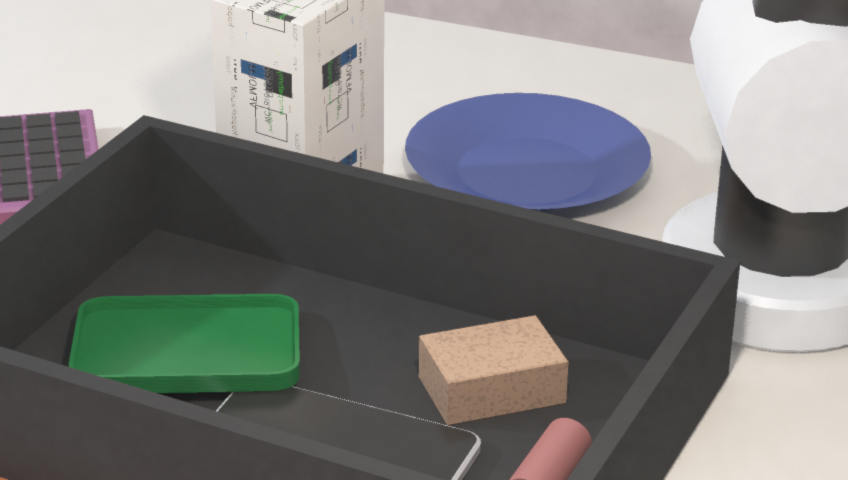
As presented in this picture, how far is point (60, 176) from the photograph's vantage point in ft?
4.373

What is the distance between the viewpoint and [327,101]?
4.074 feet

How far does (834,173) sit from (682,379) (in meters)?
0.159

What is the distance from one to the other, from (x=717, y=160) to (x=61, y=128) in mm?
436

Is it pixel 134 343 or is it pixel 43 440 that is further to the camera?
pixel 134 343

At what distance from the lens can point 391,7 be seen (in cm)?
167.4

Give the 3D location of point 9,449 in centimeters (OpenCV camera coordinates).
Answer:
(-21.2, 10.7, 107.2)

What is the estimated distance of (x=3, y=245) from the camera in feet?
3.764

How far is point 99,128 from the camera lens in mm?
1425

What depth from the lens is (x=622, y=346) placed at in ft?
3.887

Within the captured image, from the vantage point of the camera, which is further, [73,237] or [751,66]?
[73,237]

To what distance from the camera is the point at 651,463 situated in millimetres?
1061

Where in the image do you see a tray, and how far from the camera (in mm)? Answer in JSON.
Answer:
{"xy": [190, 342], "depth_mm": 1175}

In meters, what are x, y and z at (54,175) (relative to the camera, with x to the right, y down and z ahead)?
(-0.234, -0.041, 1.328)

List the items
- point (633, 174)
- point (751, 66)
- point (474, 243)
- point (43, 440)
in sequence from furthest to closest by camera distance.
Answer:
point (633, 174)
point (474, 243)
point (751, 66)
point (43, 440)

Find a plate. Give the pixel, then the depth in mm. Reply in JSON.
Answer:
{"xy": [528, 150], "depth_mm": 1398}

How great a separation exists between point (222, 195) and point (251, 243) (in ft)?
0.113

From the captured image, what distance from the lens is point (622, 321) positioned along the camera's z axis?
1177mm

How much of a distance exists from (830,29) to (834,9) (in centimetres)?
1.1
